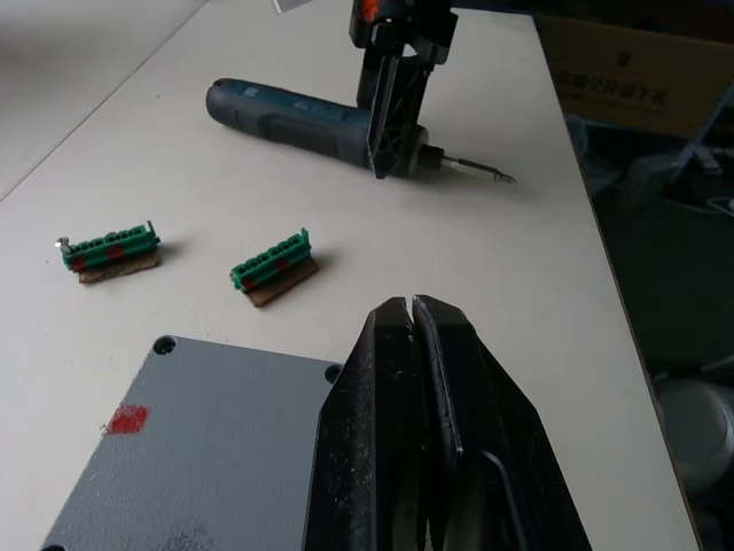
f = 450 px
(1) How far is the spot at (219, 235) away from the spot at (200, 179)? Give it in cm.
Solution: 6.0 cm
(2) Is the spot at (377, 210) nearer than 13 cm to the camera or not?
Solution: no
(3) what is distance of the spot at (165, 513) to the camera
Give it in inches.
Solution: 4.9 in
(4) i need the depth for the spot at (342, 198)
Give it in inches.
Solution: 12.1 in
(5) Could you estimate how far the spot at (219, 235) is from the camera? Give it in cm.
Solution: 27.8 cm
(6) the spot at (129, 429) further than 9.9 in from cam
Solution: no
